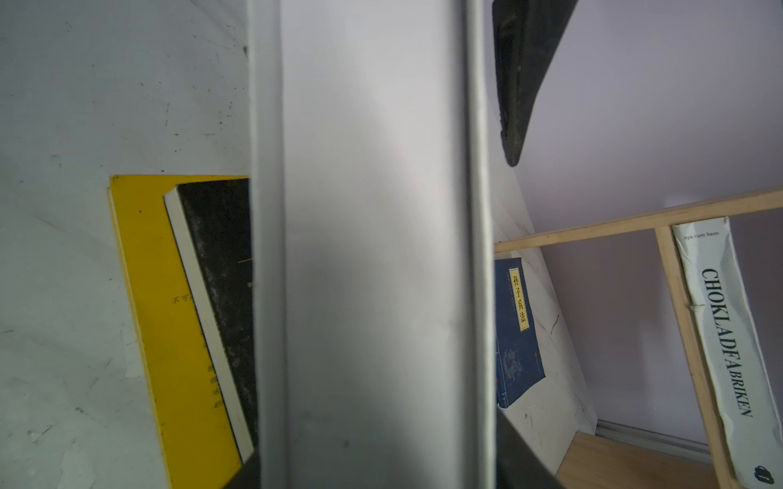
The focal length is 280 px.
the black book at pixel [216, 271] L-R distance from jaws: 10 cm to the left
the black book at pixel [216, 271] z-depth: 17 cm
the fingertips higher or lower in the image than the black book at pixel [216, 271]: lower
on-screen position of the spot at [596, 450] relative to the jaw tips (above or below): below
